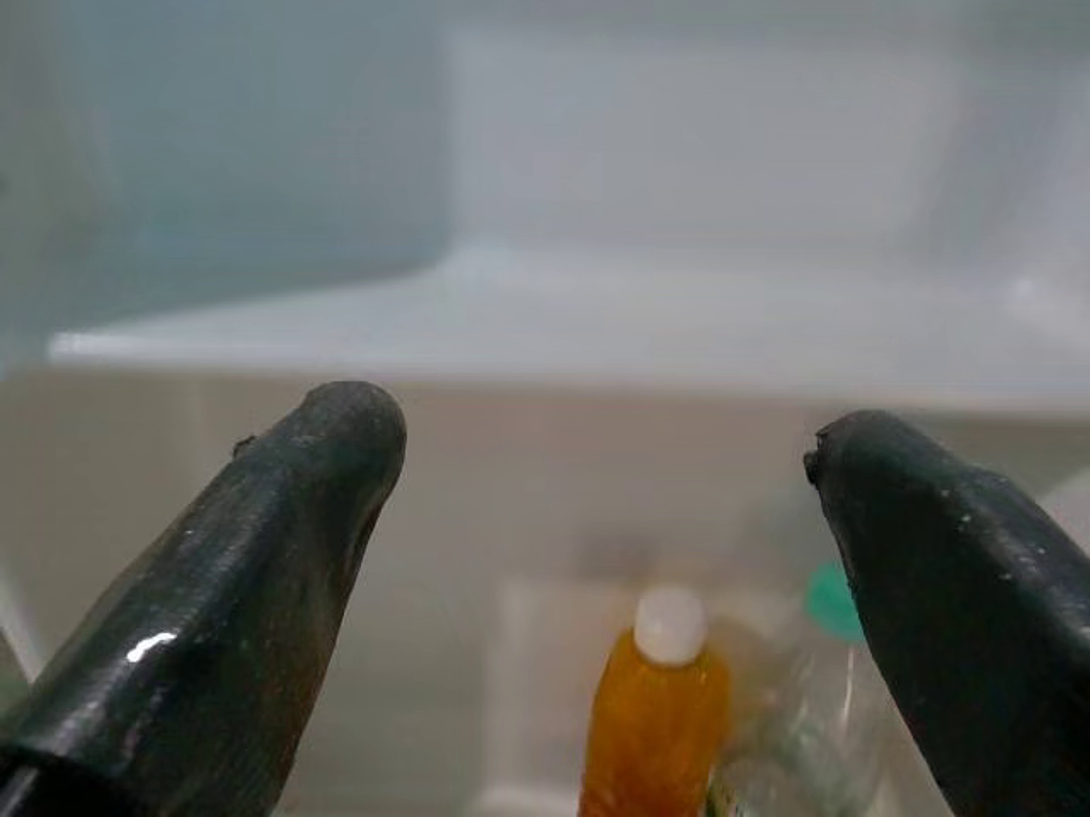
[request] Please estimate how far the bottle near (656, 736) lies from the white cap near (671, 622).
[reply] Approximately 4.7 centimetres.
[request] will need to grip the white cap, how wide is it
[reply] Around 3.1 centimetres, I'd say.
[request] Depth estimate for the white cap, please.
[reply] I'd estimate 29.9 centimetres.
